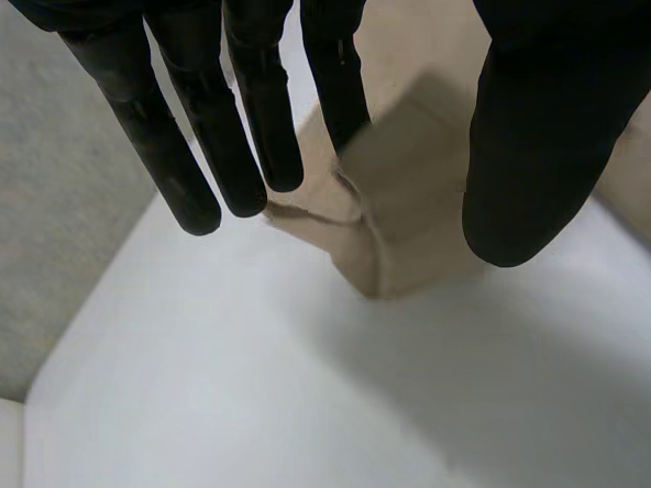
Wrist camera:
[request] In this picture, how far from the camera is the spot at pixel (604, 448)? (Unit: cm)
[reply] ~13.7 cm
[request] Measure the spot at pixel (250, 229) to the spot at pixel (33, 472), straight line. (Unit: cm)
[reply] ~36.0 cm
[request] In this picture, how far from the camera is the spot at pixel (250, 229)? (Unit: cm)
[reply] ~38.2 cm
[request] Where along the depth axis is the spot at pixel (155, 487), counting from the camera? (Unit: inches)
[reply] ~11.3 in
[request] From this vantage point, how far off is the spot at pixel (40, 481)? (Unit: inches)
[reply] ~16.8 in
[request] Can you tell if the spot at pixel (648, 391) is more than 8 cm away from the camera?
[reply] Yes
